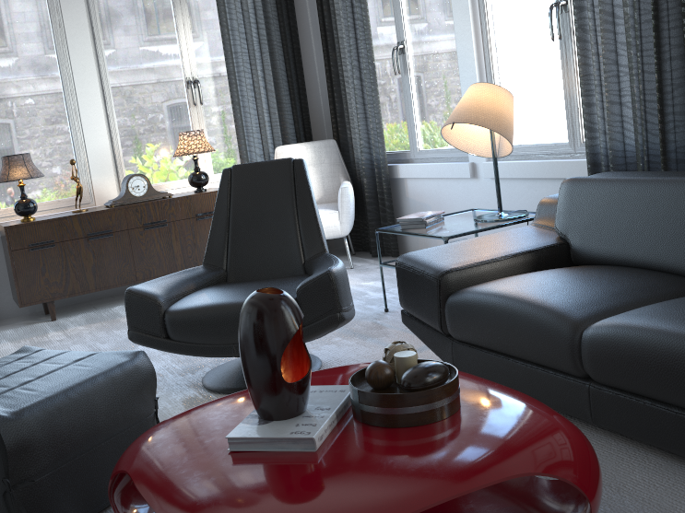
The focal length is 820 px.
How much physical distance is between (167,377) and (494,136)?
1757 mm

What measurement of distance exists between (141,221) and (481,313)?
9.68 ft

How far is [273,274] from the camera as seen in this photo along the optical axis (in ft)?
11.2

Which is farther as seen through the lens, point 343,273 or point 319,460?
point 343,273

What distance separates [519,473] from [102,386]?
3.88ft

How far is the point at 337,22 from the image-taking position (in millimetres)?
5462

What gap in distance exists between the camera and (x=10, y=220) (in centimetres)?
505

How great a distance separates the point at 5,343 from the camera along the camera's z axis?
14.3ft

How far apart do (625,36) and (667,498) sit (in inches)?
85.8

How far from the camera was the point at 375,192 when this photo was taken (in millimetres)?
5428

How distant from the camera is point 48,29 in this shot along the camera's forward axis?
5.10 meters

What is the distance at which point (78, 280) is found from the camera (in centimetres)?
483

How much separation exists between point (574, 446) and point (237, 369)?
1727mm

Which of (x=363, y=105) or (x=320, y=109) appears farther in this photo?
(x=320, y=109)

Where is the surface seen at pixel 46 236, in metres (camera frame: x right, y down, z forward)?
(-1.73, -0.12, 4.71)

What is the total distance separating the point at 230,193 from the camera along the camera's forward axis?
11.5 ft

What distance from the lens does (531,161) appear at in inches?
163

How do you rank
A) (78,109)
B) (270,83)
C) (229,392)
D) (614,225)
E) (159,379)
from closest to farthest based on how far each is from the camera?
(614,225) < (229,392) < (159,379) < (78,109) < (270,83)

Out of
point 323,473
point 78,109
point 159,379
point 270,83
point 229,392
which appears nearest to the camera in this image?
point 323,473

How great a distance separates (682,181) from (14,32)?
411cm

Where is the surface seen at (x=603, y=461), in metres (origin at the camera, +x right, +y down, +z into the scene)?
(0.66, 0.52, 2.10)

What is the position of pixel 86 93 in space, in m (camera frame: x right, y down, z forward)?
(-1.66, -1.06, 5.22)
